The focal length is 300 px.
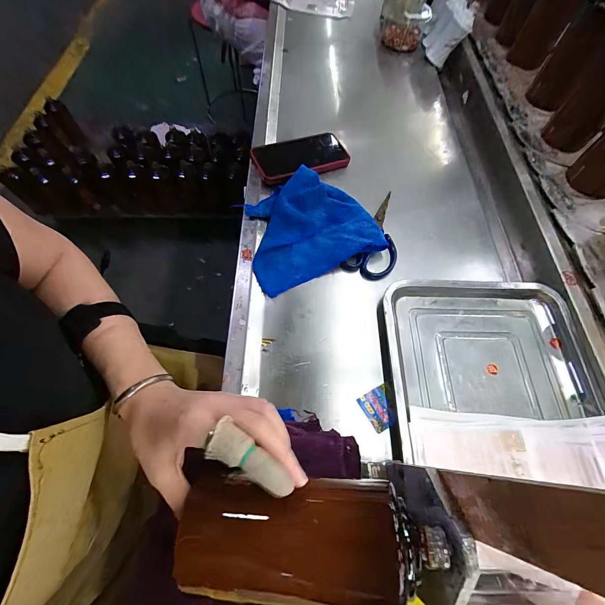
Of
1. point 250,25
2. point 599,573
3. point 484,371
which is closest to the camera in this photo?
point 599,573

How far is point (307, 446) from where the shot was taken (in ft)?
1.031

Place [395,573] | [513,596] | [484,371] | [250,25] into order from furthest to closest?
[250,25], [484,371], [513,596], [395,573]

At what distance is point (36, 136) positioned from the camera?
3.776ft

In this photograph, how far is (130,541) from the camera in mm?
372

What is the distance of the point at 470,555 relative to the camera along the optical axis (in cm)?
19.9

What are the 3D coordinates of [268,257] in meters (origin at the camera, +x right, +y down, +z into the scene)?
(-0.048, -0.064, 0.427)

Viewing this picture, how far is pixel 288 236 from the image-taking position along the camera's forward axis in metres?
0.443

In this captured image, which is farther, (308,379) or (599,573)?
(308,379)

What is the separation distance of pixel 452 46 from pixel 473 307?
736 mm

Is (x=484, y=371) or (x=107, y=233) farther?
(x=107, y=233)

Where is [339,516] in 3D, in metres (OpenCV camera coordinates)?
(0.027, 0.159, 0.221)

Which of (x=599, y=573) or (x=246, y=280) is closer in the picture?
(x=599, y=573)

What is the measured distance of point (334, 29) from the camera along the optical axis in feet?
2.835

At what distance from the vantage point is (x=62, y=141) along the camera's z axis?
117.1 cm

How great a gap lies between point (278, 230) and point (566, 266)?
0.426 m

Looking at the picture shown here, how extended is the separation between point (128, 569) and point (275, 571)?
27.5cm

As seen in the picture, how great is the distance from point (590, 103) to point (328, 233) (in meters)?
0.547

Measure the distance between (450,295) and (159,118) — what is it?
63.35 inches

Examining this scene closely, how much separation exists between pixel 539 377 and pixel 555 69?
0.662m

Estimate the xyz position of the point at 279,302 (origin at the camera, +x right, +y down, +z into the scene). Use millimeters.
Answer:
(-32, 0, 414)

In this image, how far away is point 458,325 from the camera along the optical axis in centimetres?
41.2

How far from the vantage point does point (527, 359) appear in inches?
15.71
